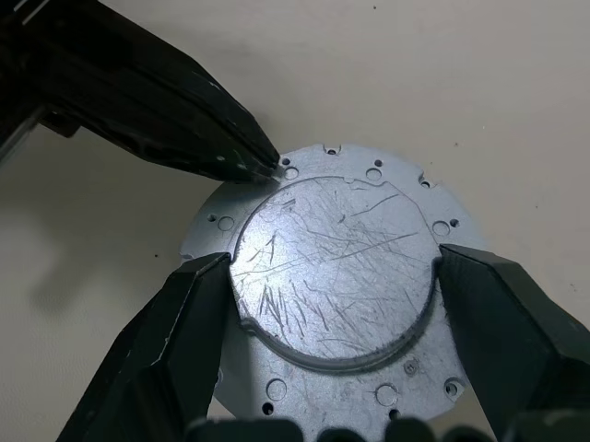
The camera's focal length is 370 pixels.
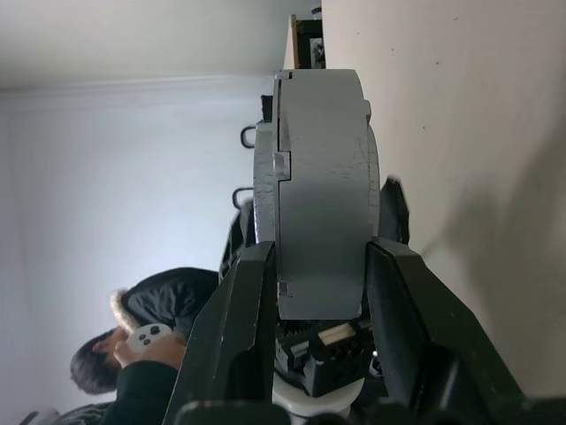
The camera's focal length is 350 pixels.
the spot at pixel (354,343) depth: 15.0 centimeters
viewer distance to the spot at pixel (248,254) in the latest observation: 8.7 centimeters
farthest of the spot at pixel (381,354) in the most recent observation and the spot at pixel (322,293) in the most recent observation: the spot at pixel (322,293) in the most recent observation
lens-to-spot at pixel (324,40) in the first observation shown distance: 19.7 centimeters
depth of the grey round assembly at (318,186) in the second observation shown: 9.2 centimeters
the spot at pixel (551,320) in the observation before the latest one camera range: 6.3 centimeters
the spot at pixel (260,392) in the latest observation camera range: 6.6 centimeters
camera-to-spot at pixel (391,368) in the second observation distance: 7.5 centimeters
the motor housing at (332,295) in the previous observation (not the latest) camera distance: 9.3 centimeters
